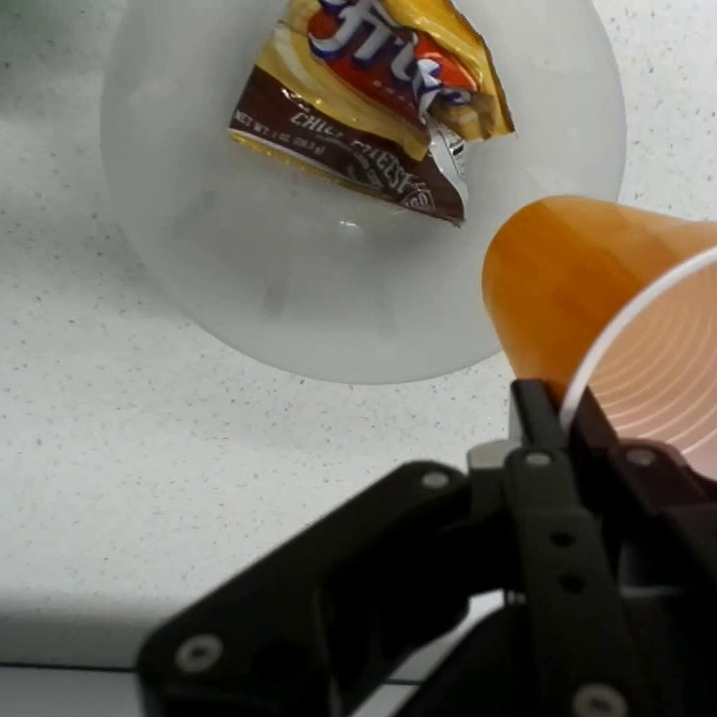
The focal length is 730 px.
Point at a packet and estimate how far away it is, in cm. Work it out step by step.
Pixel: (373, 91)
Edges: (268, 40), (502, 135)
Size in the image = √((502 − 268)² + (135 − 40)²) = 253 px
Actual size ≈ 10.7 cm
Depth = focal length × actual size / size in the image = 730 × 10.7 / 253 = 30.9 cm
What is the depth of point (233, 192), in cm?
36.9
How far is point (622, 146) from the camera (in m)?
0.33
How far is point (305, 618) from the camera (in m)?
0.09
